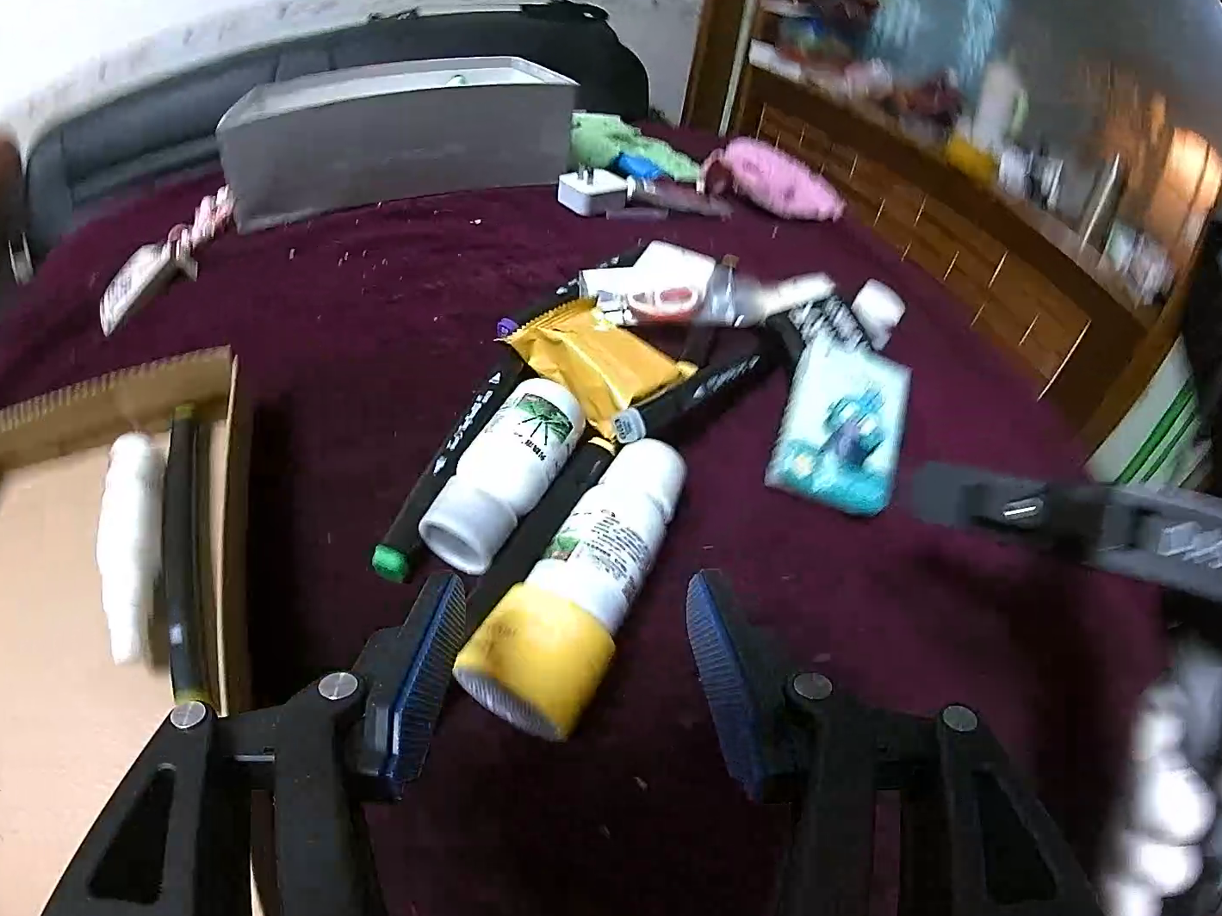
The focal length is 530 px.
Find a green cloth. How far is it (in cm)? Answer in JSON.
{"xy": [599, 134], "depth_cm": 49.7}
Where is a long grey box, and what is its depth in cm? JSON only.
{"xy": [307, 145], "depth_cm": 30.2}
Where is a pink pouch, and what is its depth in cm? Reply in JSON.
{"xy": [747, 165], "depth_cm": 44.3}
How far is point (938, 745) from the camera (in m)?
0.056
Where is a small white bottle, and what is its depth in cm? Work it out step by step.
Location: (513, 461)
Edge pixels: (468, 447), (538, 499)
Apparent size = sqrt((538 - 468)^2 + (499 - 447)^2) = 87 px
True size ≈ 3.3 cm
Distance from the camera = focal length * true size / apparent size = 530 * 3.3 / 87 = 20.1 cm
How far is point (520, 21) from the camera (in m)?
1.094
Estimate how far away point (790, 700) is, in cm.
7.1
